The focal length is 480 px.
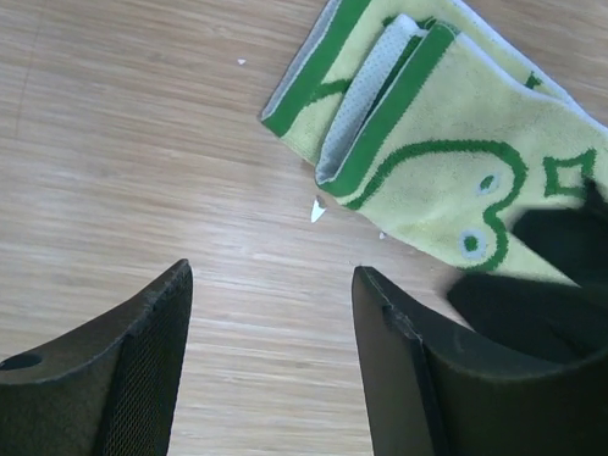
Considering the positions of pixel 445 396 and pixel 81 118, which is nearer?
pixel 445 396

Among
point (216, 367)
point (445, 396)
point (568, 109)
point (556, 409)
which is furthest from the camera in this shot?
point (216, 367)

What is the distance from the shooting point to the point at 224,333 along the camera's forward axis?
1.017 feet

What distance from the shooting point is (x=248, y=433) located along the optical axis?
335 mm

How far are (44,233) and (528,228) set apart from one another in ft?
0.848

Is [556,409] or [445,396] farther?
[445,396]

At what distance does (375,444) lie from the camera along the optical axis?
0.387 ft

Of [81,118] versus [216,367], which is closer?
[81,118]

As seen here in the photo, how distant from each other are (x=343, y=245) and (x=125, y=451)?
0.236 meters

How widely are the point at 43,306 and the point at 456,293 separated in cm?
23.8

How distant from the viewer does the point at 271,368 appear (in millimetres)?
325

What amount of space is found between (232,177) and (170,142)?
0.041 metres

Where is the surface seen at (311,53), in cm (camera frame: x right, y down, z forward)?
(0.4, -9.7, 26.2)

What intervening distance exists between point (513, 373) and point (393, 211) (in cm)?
22.4

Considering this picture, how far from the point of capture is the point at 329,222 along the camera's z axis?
30.3 cm

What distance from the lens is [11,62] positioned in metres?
0.242

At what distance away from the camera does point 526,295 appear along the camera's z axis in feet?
0.514

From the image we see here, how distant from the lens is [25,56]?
0.243 meters

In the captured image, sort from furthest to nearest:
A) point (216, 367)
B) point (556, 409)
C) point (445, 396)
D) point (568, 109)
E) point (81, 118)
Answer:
point (216, 367) > point (568, 109) > point (81, 118) > point (445, 396) > point (556, 409)

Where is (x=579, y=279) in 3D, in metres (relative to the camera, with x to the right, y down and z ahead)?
(0.123, 0.023, 0.219)

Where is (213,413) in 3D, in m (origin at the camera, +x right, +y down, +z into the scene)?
(-0.062, 0.126, 0.325)

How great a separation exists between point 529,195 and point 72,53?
280mm

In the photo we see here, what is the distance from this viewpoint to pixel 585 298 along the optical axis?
0.475ft
